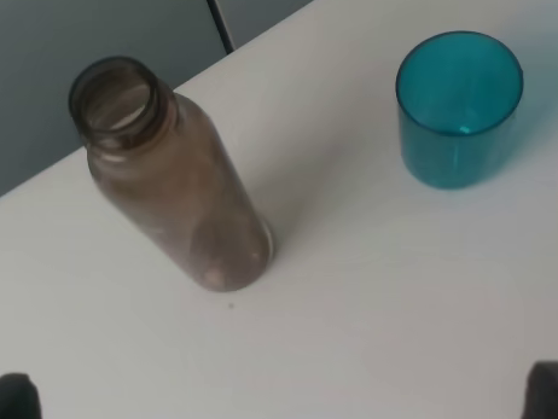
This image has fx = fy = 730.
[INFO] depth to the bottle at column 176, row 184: 34 centimetres.
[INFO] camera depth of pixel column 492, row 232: 47 centimetres.
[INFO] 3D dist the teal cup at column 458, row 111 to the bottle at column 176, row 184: 23 centimetres.
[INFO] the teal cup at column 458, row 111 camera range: 48 centimetres.
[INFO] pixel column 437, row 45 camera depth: 44 centimetres.
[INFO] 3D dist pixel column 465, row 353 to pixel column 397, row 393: 5 centimetres.
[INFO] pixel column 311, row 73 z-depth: 54 centimetres.
